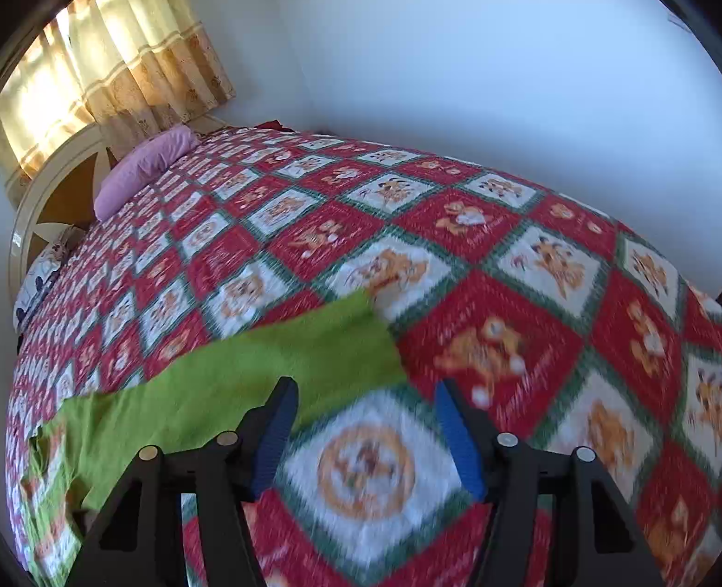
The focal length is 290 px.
Which lies at the greater depth: the surface at (384,505) or the surface at (283,126)? The surface at (283,126).
Which is the more distant of the surface at (420,464) and the surface at (209,252)? The surface at (209,252).
I need to know which is nearer the camera, the surface at (507,271) or the surface at (583,198). The surface at (507,271).
What's the depth of the surface at (373,502) in this frame? A rough figure will do. Spell it out. Five inches.
